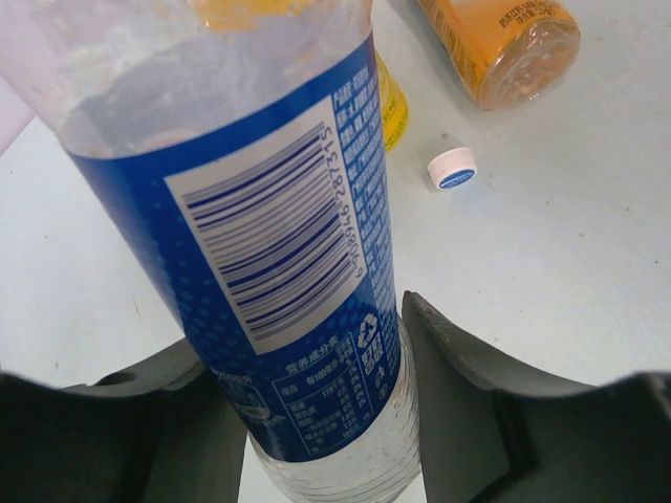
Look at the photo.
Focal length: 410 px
How far does the spot at pixel x=448, y=17 lie from the point of view of this shot? Tell me briefly.
Approximately 261 millimeters.
Please report the distance between the lens and the spot at pixel x=280, y=439. Tell me briefly.
Estimated at 97 millimeters.
How much distance separates the camera from the spot at pixel x=621, y=276? Tell me briefly.
232 millimeters from the camera.
Which is the closer of the two, the spot at pixel x=481, y=29 or the spot at pixel x=172, y=482? Answer in a sentence.
The spot at pixel x=172, y=482 is closest.
What's the range from the camera to the spot at pixel x=651, y=161? Tell me briefly.
Roughly 236 millimeters from the viewpoint.
